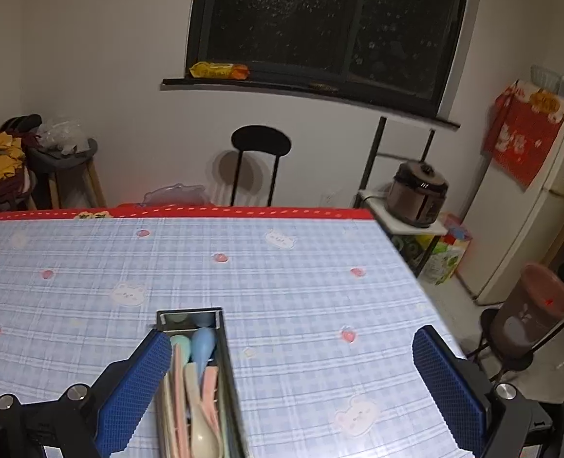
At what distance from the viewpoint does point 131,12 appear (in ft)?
2.923

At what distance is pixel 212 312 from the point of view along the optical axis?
1.347 feet

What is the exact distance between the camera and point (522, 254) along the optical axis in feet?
4.357

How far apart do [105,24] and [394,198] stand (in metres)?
1.576

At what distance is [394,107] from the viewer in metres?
1.372

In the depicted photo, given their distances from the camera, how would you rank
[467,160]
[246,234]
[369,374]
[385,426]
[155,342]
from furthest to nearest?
[467,160] → [246,234] → [369,374] → [385,426] → [155,342]

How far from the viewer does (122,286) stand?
46.1cm

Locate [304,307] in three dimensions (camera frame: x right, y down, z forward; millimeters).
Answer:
(38, 132, 491)

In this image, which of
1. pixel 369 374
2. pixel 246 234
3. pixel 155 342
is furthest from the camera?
pixel 246 234

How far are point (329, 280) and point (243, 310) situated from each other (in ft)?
0.585

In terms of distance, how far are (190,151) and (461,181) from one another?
1678 millimetres

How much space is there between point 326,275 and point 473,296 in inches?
62.82

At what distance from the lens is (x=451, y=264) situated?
1650 millimetres

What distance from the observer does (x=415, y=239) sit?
1.580 metres

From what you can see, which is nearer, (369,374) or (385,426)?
(385,426)

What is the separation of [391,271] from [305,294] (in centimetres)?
21.2

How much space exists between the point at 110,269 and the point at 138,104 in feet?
3.125

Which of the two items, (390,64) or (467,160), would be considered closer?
(390,64)

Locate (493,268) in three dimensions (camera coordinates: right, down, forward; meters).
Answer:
(1.272, 0.226, 1.468)

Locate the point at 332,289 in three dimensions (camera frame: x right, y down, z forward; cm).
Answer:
(9.2, 11.1, 53.6)

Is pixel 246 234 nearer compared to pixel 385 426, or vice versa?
pixel 385 426

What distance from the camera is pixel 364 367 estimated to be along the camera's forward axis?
1.331 feet

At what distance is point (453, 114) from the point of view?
4.760ft
